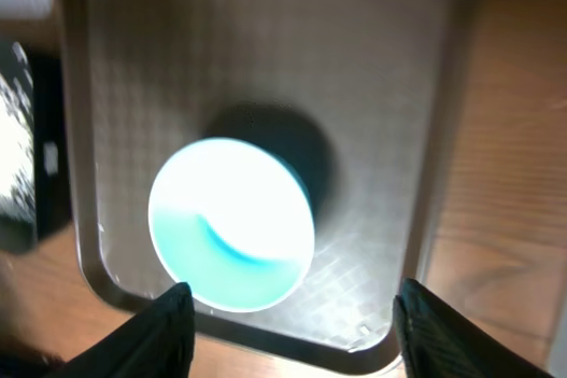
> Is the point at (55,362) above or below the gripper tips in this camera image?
The point at (55,362) appears below the gripper tips in the camera image.
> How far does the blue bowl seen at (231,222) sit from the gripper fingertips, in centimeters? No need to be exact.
Looks like 19 cm.
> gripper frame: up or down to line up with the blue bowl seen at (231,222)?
You'd move down.
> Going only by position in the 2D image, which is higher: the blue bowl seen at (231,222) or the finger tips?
In the 2D image, the blue bowl seen at (231,222) appears higher than the finger tips.
